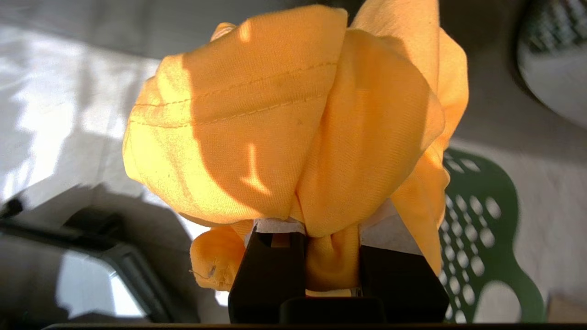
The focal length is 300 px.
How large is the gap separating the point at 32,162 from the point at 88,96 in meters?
0.177

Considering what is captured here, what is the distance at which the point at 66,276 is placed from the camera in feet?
1.248

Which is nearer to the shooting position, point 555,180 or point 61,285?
point 61,285

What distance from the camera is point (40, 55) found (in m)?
0.614

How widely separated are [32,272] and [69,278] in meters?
0.048

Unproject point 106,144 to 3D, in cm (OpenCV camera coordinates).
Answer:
(-39.6, -4.5, 62.1)

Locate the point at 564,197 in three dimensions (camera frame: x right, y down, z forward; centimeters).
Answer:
(63.7, 7.3, 69.0)

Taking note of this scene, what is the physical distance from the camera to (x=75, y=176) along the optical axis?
2.012 ft

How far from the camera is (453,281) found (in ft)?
1.348

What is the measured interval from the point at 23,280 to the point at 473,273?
585mm

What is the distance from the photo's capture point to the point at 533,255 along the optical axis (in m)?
0.680

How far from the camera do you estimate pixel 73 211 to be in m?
0.610

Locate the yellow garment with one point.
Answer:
(293, 133)

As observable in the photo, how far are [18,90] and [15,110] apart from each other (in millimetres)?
41

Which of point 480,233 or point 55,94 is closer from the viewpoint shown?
point 480,233

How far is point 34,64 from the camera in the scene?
61.3cm

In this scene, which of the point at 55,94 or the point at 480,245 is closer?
the point at 480,245

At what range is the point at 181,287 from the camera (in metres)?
0.619
